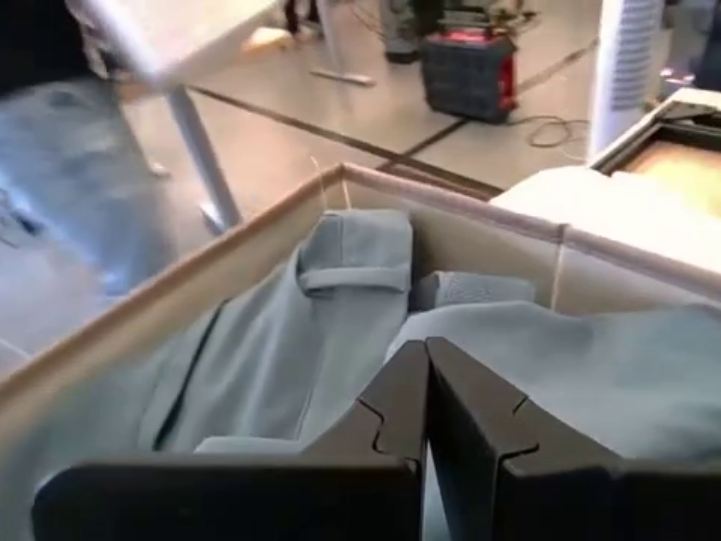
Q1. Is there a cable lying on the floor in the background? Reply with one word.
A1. Yes

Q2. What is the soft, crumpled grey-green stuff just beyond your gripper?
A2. It is clothing or a similar piece of folded fabric.

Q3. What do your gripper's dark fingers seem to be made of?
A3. Black plastic, by the look of it.

Q4. In terms of depth, which comes first from the camera: the spot at (655, 358) or the spot at (460, 224)? Tell me briefly.
A4. The spot at (655, 358) is nearer.

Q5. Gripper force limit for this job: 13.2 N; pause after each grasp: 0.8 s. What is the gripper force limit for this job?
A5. 13.2 N

Q6. The spot @ (597, 377) vs the spot at (245, 368): is the first one nearer the camera? Yes or no?
A6. yes

Q7. Estimate depth: the spot at (107, 444). Tell me briefly.
A7. Estimated at 21 centimetres.

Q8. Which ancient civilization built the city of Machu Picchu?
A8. The Inca built Machu Picchu in the 15th century.

Q9. Let me know the depth of the spot at (69, 265). Tell me briefly.
A9. Estimated at 258 centimetres.

